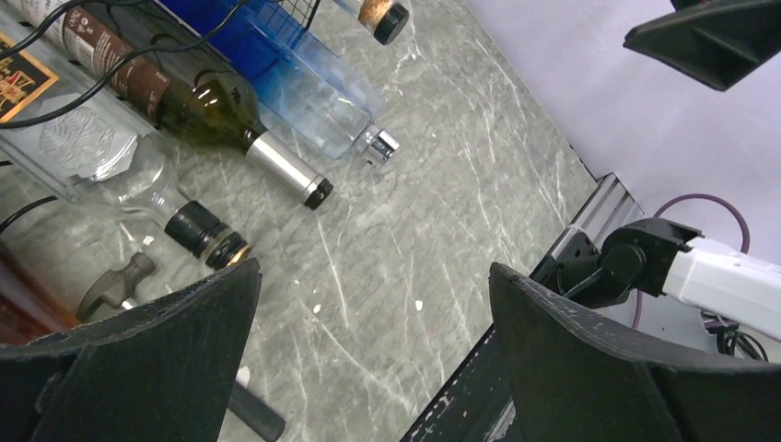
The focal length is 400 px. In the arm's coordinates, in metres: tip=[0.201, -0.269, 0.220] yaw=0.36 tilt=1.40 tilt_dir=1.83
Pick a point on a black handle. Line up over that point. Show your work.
Black handle: pixel (248, 405)
Going straight down, the gripper lands at: (250, 352)
Error right in the image ≈ 0.003 m
Error up in the image ≈ -0.037 m
Image right, in the arm's axes = (cos(yaw), sin(yaw)) = (cos(0.36), sin(0.36)) = (0.936, 0.352)
Image up, in the arm's axes = (-sin(yaw), cos(yaw)) = (-0.352, 0.936)
Move = error right · image right + error up · image up = 0.003 · (0.936, 0.352) + (-0.037) · (-0.352, 0.936) = (0.016, -0.034) m
New position = tip + move = (0.201, -0.269) + (0.016, -0.034) = (0.217, -0.303) m
Distance to move = √(0.016² + (-0.034)²) = 0.038 m
Lined up to begin with (within 0.02 m)? 0.038 ≥ 0.02, so no
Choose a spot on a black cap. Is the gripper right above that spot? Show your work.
Black cap: pixel (391, 23)
Going straight down, the gripper lands at: (250, 352)
Error right in the image ≈ 0.022 m
Error up in the image ≈ 0.193 m
Image right, in the arm's axes = (cos(yaw), sin(yaw)) = (cos(0.36), sin(0.36)) = (0.936, 0.352)
Image up, in the arm's axes = (-sin(yaw), cos(yaw)) = (-0.352, 0.936)
Move = error right · image right + error up · image up = 0.022 · (0.936, 0.352) + 0.193 · (-0.352, 0.936) = (-0.047, 0.188) m
New position = tip + move = (0.201, -0.269) + (-0.047, 0.188) = (0.154, -0.081) m
Distance to move = √((-0.047)² + 0.188²) = 0.194 m
Lined up (within 0.02 m)? 0.194 ≥ 0.02, so no
